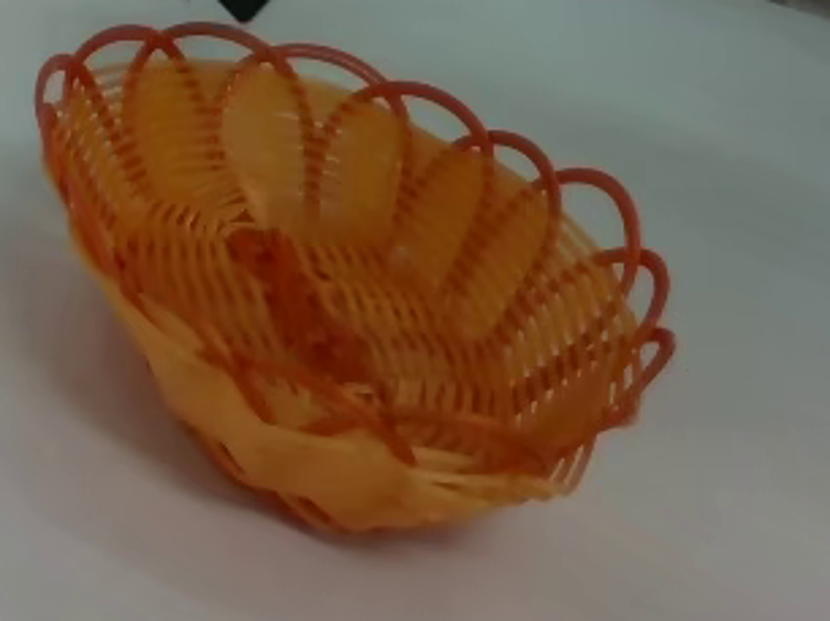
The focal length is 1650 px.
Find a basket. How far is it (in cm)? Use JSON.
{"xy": [348, 296], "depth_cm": 39.2}
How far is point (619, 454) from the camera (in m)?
0.382
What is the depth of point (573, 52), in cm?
63.2
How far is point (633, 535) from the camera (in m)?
0.355
